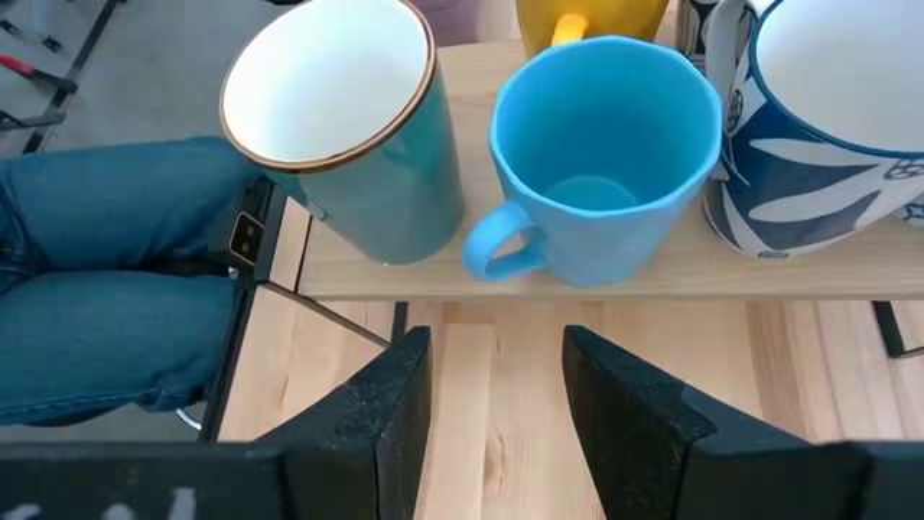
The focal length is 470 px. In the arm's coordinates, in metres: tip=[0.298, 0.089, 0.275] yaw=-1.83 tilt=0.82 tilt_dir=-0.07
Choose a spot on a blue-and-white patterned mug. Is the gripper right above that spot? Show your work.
Blue-and-white patterned mug: pixel (823, 130)
Spot straight below the gripper: (547, 442)
Gap right in the picture ≈ 0.105 m
Gap up in the picture ≈ 0.075 m
Picture right, in the arm's axes = (cos(yaw), sin(yaw)) = (cos(-1.83), sin(-1.83)) = (-0.256, -0.967)
Picture up, in the arm's axes = (-sin(yaw), cos(yaw)) = (0.967, -0.256)
Move = gap right · picture right + gap up · picture up = 0.105 · (-0.256, -0.967) + 0.075 · (0.967, -0.256) = (0.046, -0.121) m
New position = tip + move = (0.298, 0.089) + (0.046, -0.121) = (0.344, -0.032) m
Length of the move = √(0.046² + (-0.121)²) = 0.129 m
Lined up (within 0.02 m)? 0.129 ≥ 0.02, so no
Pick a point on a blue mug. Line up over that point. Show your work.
Blue mug: pixel (607, 159)
Spot straight below the gripper: (547, 442)
Gap right in the picture ≈ 0.049 m
Gap up in the picture ≈ 0.138 m
Picture right, in the arm's axes = (cos(yaw), sin(yaw)) = (cos(-1.83), sin(-1.83)) = (-0.256, -0.967)
Picture up, in the arm's axes = (-sin(yaw), cos(yaw)) = (0.967, -0.256)
Move = gap right · picture right + gap up · picture up = 0.049 · (-0.256, -0.967) + 0.138 · (0.967, -0.256) = (0.121, -0.083) m
New position = tip + move = (0.298, 0.089) + (0.121, -0.083) = (0.419, 0.006) m
Length of the move = √(0.121² + (-0.083)²) = 0.147 m
Already lined up (within 0.02 m)? 0.147 ≥ 0.02, so no
